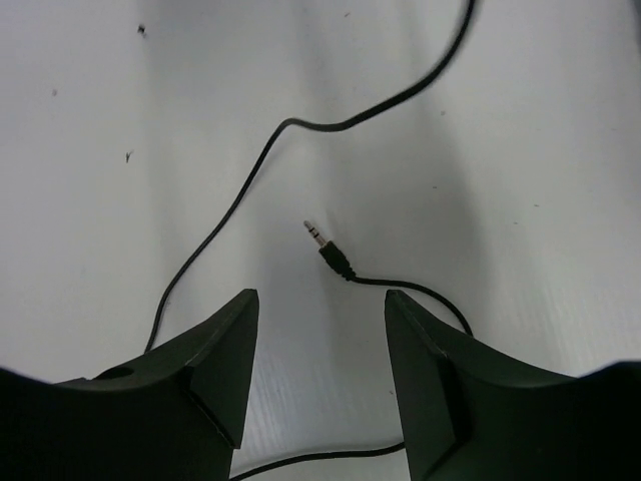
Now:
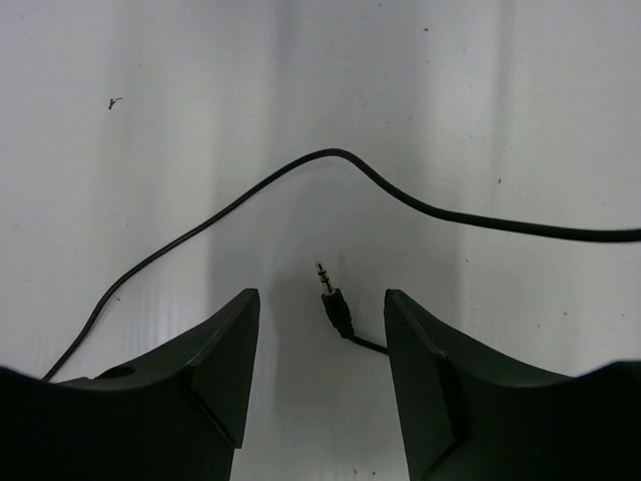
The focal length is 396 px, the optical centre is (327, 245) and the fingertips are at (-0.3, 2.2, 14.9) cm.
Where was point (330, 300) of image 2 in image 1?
[325, 251]
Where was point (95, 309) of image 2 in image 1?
[156, 316]
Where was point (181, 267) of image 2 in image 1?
[213, 262]
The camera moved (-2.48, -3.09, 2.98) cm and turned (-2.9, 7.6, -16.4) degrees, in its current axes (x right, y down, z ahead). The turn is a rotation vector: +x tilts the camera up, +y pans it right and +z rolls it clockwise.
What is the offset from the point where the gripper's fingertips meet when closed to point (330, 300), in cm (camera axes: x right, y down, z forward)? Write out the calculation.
Same point in image 1: (325, 251)
Lens distortion: small
Corrected for the turn = (325, 251) rotated by (2.9, -7.6, 16.4) degrees = (274, 223)
Disparity in y = 223 - 300 = -77 px
Pixels from centre = 223 - 245 = -22 px
Depth = (focal length · move down - pixels from centre · move ahead) / disparity = (396 · (-3.09) - (-22) · 2.98) / (-77) = (-1223.64 - (-65.56)) / (-77) = -1158.08 / (-77) = 15.0 cm
Right of the camera = (x - centre x) · depth / focal length = (330 - 327) · 15.0 / 396 = 0.1 cm
Down from the camera = (y - centre y) · depth / focal length = (300 - 245) · 15.0 / 396 = 2.1 cm
Offset = (right, down, depth) - fingertips = (0.1, 2.1, 15.0) - (-0.3, 2.2, 14.9) = (0.4, -0.1, 0.1) cm
Would the fingertips close on that exact spot? yes
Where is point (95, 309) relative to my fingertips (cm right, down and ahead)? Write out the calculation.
Same point in image 1: (156, 316)
Lens distortion: small
Corrected for the turn = (156, 316) rotated by (2.9, -7.6, 16.4) degrees = (80, 238)
Disparity in y = 238 - 309 = -71 px
Pixels from centre = 238 - 245 = -7 px
Depth = (focal length · move down - pixels from centre · move ahead) / disparity = (396 · (-3.09) - (-7) · 2.98) / (-71) = (-1223.64 - (-20.86)) / (-71) = -1202.78 / (-71) = 16.9 cm
Right of the camera = (x - centre x) · depth / focal length = (95 - 327) · 16.9 / 396 = -9.9 cm
Down from the camera = (y - centre y) · depth / focal length = (309 - 245) · 16.9 / 396 = 2.7 cm
Offset = (right, down, depth) - fingertips = (-9.9, 2.7, 16.9) - (-0.3, 2.2, 14.9) = (-9.6, 0.5, 2.0) cm
Would the fingertips close on that exact spot? no
